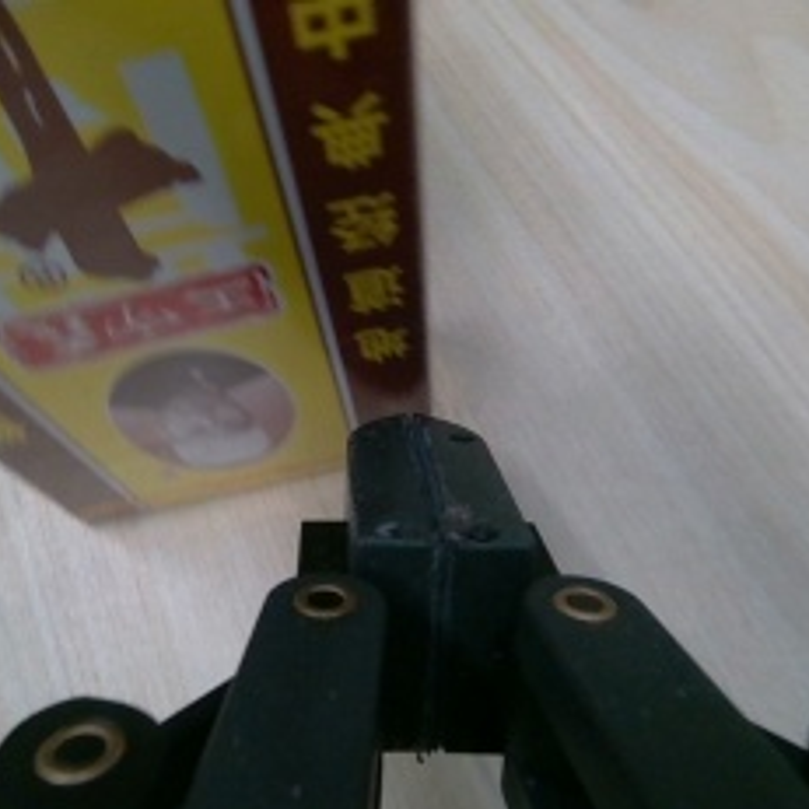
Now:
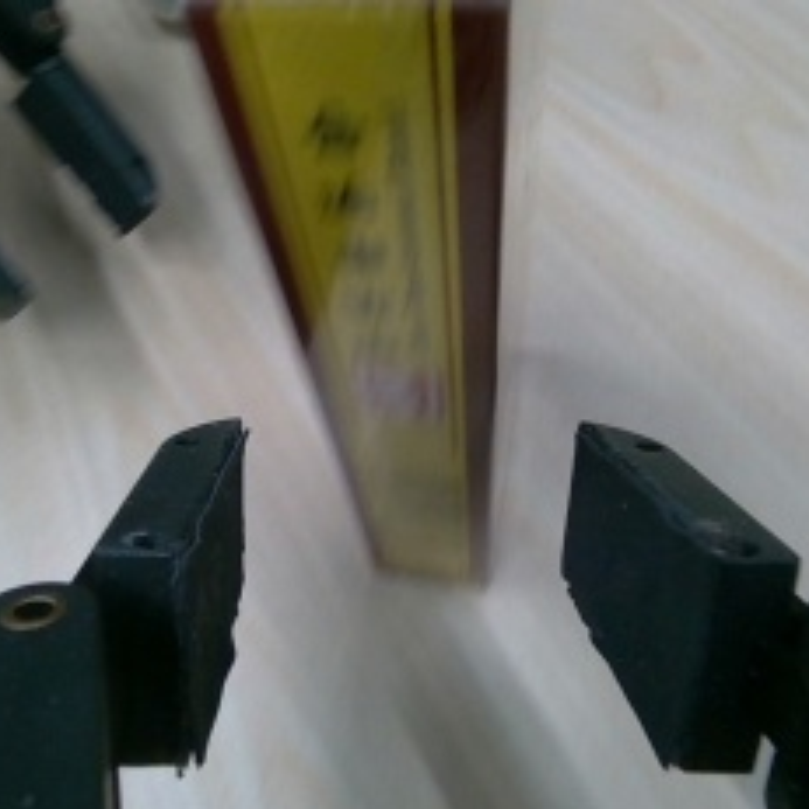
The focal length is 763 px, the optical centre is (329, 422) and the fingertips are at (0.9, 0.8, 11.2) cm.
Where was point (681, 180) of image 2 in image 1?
[657, 108]
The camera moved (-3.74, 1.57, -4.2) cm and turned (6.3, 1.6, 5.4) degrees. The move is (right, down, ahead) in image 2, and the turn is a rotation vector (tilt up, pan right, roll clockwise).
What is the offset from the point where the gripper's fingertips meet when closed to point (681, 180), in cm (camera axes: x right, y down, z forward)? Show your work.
Same point in image 1: (657, 108)
Lens distortion: small
Without the rotation = (657, 108) rotated by (-6.3, -1.6, -5.4) degrees = (594, 178)
Shift in x = 594 − 681 = -87 px
Pixels from centre = 594 − 329 = 265 px
Depth = (focal length × move right − pixels from centre × move ahead) / shift = (763 × (-3.74) − 265 × (-4.2)) / (-87) = (-2853.62 − (-1113)) / (-87) = -1740.62 / (-87) = 20.0 cm
Right of the camera = (x − centre x) × depth / focal length = (681 − 329) × 20.0 / 763 = 9.2 cm
Down from the camera = (y − centre y) × depth / focal length = (180 − 422) × 20.0 / 763 = -6.3 cm
Offset = (right, down, depth) − fingertips = (9.2, -6.3, 20.0) − (0.9, 0.8, 11.2) = (8.3, -7.1, 8.8) cm
If I closed now, would that point be between the fingertips? no
